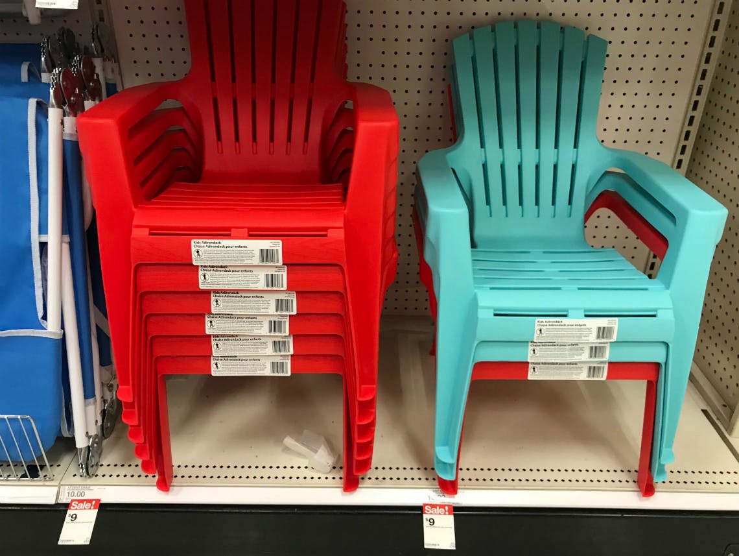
> what depth is the clear plastic piece on shelf at
Report lengths in cm. Reply in plain English.
Somewhere near 98.4 centimeters.
> Now find how far the clear plastic piece on shelf at (312,450) is from the chair backrest slat at (527,127). Report lengths in cm. Reply in plain English.
I get 51.7 centimeters.
> For the chair backrest slat at (527,127) and the white shelf price tag at (439,526), how much farther from the camera is the first, in cm? Reply in plain English.
16.8 centimeters.
> Camera-to-pixel (550,56) range, in cm? Reply in plain English.
It's roughly 107.4 centimeters from the lens.
> At what distance from the camera does pixel (238,176) appear, in cm? Reply in plain English.
That's 101.6 centimeters.
> So how far is pixel (284,436) from the white shelf price tag at (439,526), in cm? Reply in plain English.
Approximately 23.4 centimeters.
> Say whether pixel (284,436) is located less than 48 centimeters from the camera that shot this. (Y/N)
N
> Pixel (103,143) is how far from the camera, in cm? Reply in plain English.
Roughly 78.7 centimeters.
